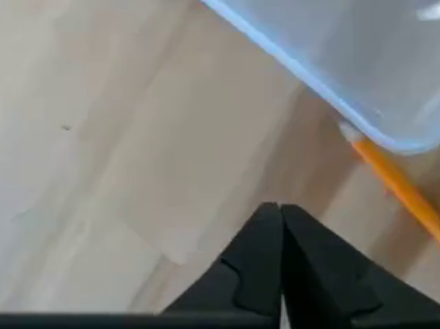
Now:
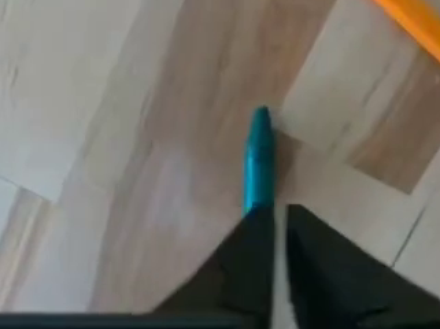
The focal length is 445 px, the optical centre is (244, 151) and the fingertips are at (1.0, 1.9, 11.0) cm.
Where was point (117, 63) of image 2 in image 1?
[229, 190]
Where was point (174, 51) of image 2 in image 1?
[261, 189]
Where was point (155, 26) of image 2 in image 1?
[252, 175]
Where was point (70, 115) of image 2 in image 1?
[200, 213]
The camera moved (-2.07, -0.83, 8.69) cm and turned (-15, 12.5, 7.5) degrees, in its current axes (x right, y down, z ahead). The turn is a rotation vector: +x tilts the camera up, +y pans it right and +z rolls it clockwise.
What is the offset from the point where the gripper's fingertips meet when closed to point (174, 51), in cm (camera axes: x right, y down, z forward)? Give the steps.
In image 1: (261, 189)
Lens distortion: small
Without the rotation = (261, 189) rotated by (15, -12.5, -7.5) degrees = (159, 75)
Shift in y = 75 − 51 = 24 px
Pixels from centre = 75 − 151 = -76 px
Depth = (focal length × move down − pixels from centre × move ahead) / shift = (445 × (-0.83) − (-76) × 8.69) / 24 = (-369.35 − (-660.44)) / 24 = 291.09 / 24 = 12.1 cm
Right of the camera = (x − centre x) × depth / focal length = (174 − 244) × 12.1 / 445 = -1.9 cm
Down from the camera = (y − centre y) × depth / focal length = (51 − 151) × 12.1 / 445 = -2.7 cm
From the fingertips = (right, down, depth) − fingertips = (-1.9, -2.7, 12.1) − (1.0, 1.9, 11.0) = (-2.9, -4.6, 1.1) cm
Would the fingertips close on that exact spot? no
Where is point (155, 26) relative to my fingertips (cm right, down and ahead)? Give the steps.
In image 1: (252, 175)
Lens distortion: small
Without the rotation = (252, 175) rotated by (15, -12.5, -7.5) degrees = (148, 62)
Shift in y = 62 − 26 = 36 px
Pixels from centre = 62 − 151 = -89 px
Depth = (focal length × move down − pixels from centre × move ahead) / shift = (445 × (-0.83) − (-89) × 8.69) / 36 = (-369.35 − (-773.41)) / 36 = 404.06 / 36 = 11.2 cm
Right of the camera = (x − centre x) × depth / focal length = (155 − 244) × 11.2 / 445 = -2.2 cm
Down from the camera = (y − centre y) × depth / focal length = (26 − 151) × 11.2 / 445 = -3.1 cm
From the fingertips = (right, down, depth) − fingertips = (-2.2, -3.1, 11.2) − (1.0, 1.9, 11.0) = (-3.2, -5.0, 0.2) cm
Would the fingertips close on that exact spot? no
